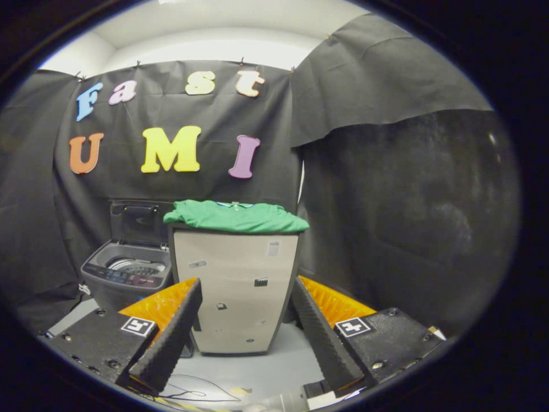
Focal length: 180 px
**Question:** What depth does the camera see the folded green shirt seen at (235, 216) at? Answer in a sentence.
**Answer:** Seen from the camera, the folded green shirt seen at (235, 216) lies at a depth of 53.3 cm.

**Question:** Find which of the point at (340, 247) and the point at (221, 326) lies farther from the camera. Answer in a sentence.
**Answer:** Between the point at (340, 247) and the point at (221, 326), the greater distance from the camera belongs to the point at (340, 247).

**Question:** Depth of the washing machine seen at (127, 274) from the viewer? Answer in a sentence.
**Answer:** The distance from the camera to the washing machine seen at (127, 274) comes out to 43.8 cm.

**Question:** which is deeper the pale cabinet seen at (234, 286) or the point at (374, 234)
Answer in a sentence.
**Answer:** Of the pair the pale cabinet seen at (234, 286) and the point at (374, 234), the one farther out is the point at (374, 234).

